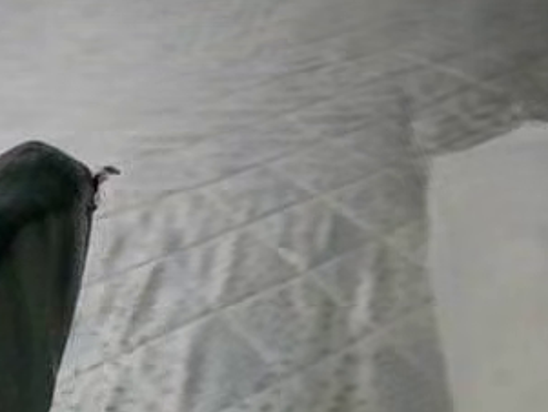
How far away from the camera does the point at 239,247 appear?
752 millimetres

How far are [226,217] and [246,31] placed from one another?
55.3cm

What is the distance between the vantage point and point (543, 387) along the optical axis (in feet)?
1.405

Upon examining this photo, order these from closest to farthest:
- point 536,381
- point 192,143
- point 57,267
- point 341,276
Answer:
point 57,267
point 536,381
point 341,276
point 192,143

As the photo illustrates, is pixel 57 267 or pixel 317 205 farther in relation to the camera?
pixel 317 205

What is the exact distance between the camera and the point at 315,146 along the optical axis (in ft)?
2.991

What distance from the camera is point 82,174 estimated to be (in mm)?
100

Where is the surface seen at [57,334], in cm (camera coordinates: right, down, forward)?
(-2.6, 1.5, 9.1)

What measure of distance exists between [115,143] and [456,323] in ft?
1.726

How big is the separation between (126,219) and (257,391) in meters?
0.276

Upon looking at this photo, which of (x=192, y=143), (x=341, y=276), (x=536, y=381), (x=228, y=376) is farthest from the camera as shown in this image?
(x=192, y=143)

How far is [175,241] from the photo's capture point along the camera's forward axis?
760 millimetres

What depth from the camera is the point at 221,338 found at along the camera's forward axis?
0.645 meters

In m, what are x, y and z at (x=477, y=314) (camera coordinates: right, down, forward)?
(0.142, 0.075, 0.520)

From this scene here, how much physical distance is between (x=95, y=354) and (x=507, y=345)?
1.109ft

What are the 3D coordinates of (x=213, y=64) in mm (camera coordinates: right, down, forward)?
(-92, -218, 1133)

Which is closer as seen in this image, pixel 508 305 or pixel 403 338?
pixel 508 305

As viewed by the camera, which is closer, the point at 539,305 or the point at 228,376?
the point at 539,305

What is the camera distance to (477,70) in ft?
3.564

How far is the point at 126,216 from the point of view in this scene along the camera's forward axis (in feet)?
2.620

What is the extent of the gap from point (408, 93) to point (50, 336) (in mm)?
977

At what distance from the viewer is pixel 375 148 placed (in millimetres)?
904

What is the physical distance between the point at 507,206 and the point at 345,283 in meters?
0.179
